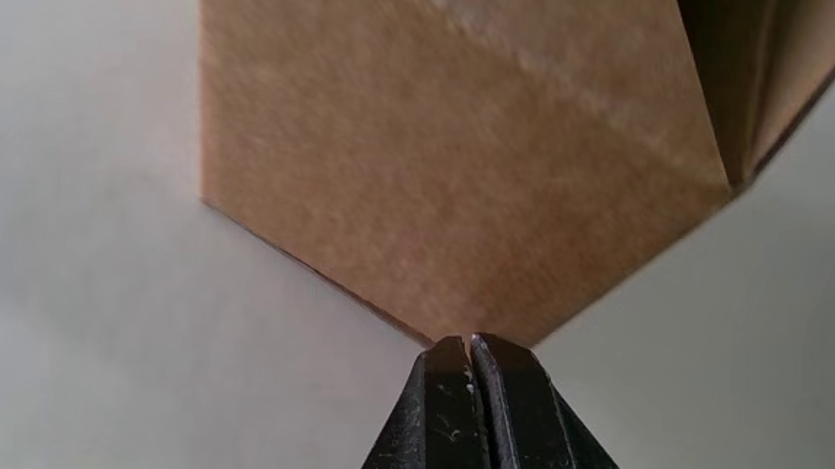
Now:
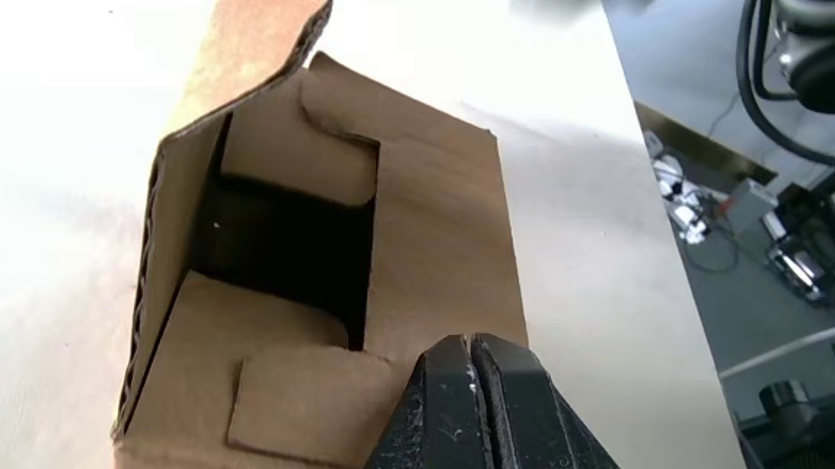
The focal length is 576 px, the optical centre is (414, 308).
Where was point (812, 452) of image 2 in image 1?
out of view
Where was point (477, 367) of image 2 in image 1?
on the gripper
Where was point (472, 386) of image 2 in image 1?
on the gripper
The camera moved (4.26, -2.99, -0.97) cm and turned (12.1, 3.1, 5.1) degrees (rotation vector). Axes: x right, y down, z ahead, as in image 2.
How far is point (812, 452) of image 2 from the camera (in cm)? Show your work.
Same point in image 1: out of view, so can't triangulate
Depth ≈ 42.4 cm
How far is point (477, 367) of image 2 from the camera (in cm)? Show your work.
Same point in image 1: it moves with the camera, so can't triangulate
Depth ≈ 8.4 cm
